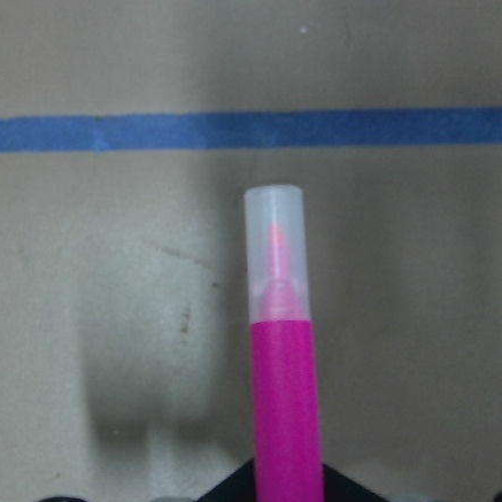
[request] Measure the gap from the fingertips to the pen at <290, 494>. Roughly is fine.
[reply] 0.05 metres.
